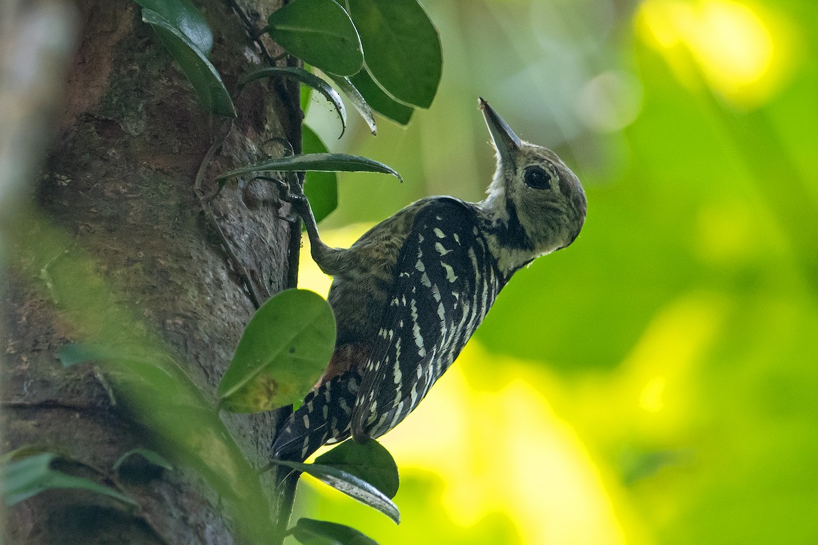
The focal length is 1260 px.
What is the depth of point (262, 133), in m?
0.445
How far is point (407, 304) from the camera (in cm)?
53.0
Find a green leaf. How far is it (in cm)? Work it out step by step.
Location: (315, 165)
Opposite edges: (216, 178), (392, 168)
Size in pixels = √((392 - 216)² + (178 - 168)²) = 176 px
Physical size ≈ 5.7 cm
Distance = focal length · physical size / size in pixels = 1260 · 5.7 / 176 = 40.8 cm
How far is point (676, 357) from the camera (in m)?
0.471
